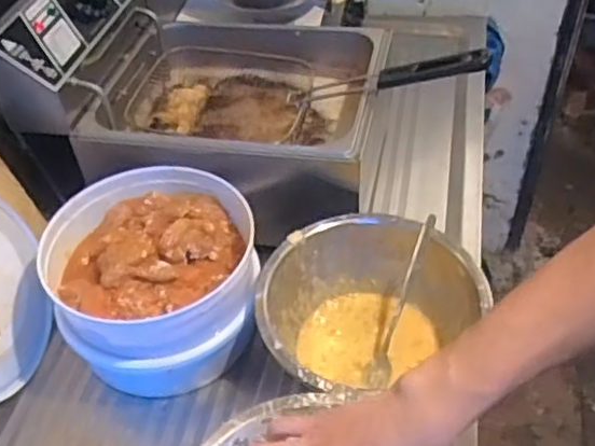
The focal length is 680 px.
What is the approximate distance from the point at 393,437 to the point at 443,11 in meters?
1.03

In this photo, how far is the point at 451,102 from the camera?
747 millimetres

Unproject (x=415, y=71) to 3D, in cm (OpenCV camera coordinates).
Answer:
(12.7, -16.4, 73.9)

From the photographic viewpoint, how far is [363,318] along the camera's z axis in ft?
2.37

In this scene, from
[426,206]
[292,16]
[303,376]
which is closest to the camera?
[303,376]

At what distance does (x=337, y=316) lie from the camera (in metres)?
0.73

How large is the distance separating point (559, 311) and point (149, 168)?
1.440 feet

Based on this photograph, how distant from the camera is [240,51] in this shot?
35.05 inches

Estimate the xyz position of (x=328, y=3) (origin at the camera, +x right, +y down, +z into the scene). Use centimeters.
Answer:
(4.6, -32.9, 101.8)

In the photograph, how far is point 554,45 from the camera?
53.17 inches

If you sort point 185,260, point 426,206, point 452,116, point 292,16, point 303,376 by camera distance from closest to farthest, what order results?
1. point 303,376
2. point 185,260
3. point 452,116
4. point 426,206
5. point 292,16

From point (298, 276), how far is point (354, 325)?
0.267 feet

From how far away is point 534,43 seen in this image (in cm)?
134.2

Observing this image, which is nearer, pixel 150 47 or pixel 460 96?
pixel 460 96

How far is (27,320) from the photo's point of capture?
711 millimetres

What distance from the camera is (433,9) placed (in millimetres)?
1315

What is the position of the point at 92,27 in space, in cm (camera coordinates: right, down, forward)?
(-24.7, -23.6, 80.2)

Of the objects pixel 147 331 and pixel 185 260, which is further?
pixel 185 260

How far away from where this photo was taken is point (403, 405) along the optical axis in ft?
1.53

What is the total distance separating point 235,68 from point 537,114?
81.4 cm

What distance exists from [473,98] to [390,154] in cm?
11.7

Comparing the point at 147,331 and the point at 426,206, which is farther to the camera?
the point at 426,206

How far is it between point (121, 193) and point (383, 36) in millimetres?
381
